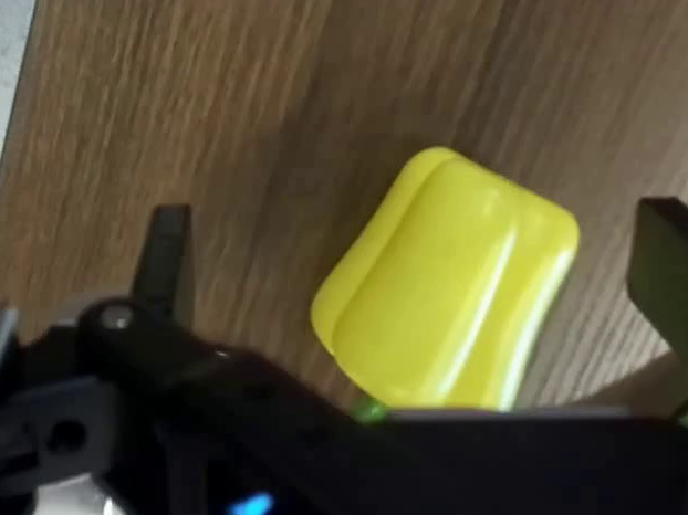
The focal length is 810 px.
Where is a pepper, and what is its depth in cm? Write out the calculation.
Location: (456, 284)
Edge pixels: (352, 244), (535, 339)
Apparent size = √((535 - 352)² + (339 - 244)²) = 206 px
Actual size ≈ 5.0 cm
Depth = focal length · actual size / apparent size = 810 · 5.0 / 206 = 19.7 cm
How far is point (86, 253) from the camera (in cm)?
21.8
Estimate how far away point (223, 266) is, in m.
0.222
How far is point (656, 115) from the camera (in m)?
0.217
